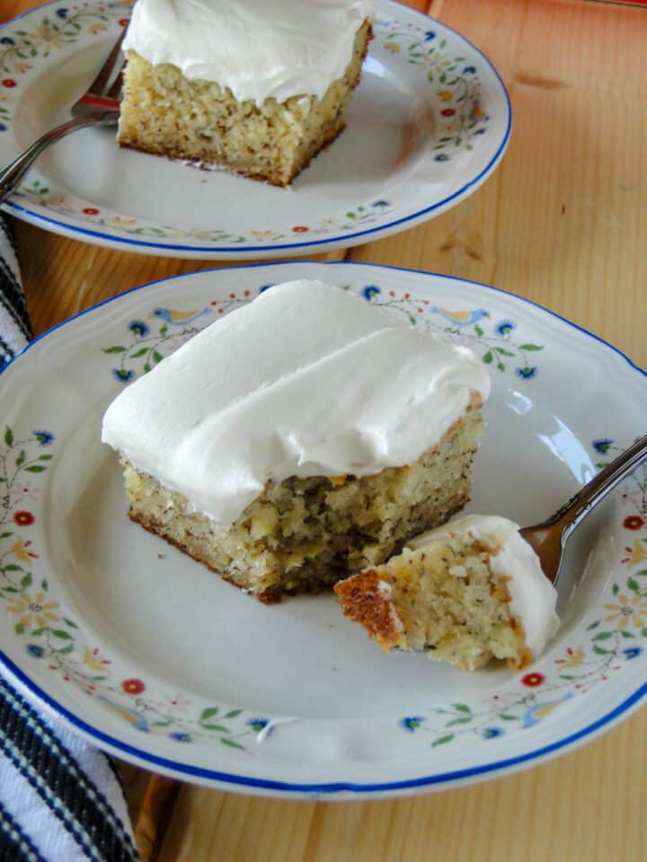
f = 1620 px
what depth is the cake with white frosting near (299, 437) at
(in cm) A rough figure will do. roughly 41 cm
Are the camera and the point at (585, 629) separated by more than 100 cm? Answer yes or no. no
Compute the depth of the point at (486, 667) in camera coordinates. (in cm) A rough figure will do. roughly 41 cm
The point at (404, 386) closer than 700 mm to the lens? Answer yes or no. yes
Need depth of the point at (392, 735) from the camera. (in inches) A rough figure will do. roughly 15 in
